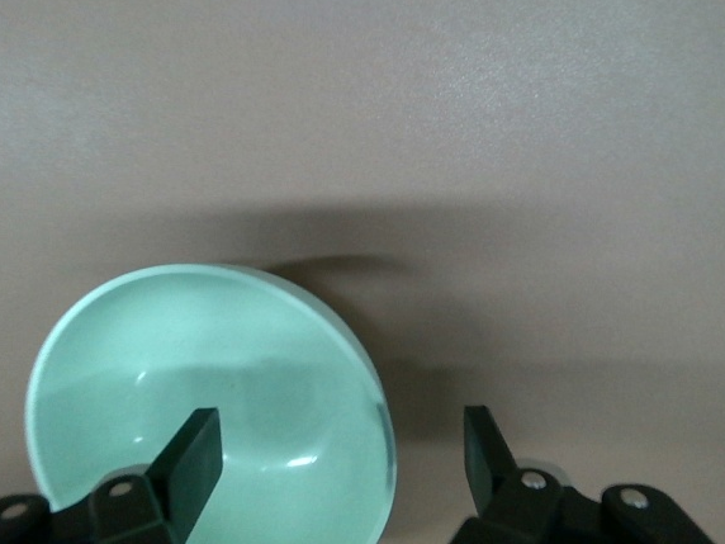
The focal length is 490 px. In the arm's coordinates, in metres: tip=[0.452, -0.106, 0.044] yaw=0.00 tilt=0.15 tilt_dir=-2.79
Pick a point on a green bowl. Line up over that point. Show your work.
Green bowl: at (171, 340)
Spot straight below the gripper: (361, 369)
Error right in the picture ≈ -0.084 m
Error up in the picture ≈ 0.009 m
Picture right, in the arm's axes = (cos(yaw), sin(yaw)) = (cos(0.00), sin(0.00)) = (1.000, 0.000)
Picture up, in the arm's axes = (-sin(yaw), cos(yaw)) = (0.000, 1.000)
Move = error right × picture right + error up × picture up = -0.084 × (1.000, 0.000) + 0.009 × (0.000, 1.000) = (-0.084, 0.009) m
New position = tip + move = (0.452, -0.106) + (-0.084, 0.009) = (0.368, -0.097) m
Distance to move = √((-0.084)² + 0.009²) = 0.084 m
Lined up before the move (within 0.02 m)? 0.084 ≥ 0.02, so no
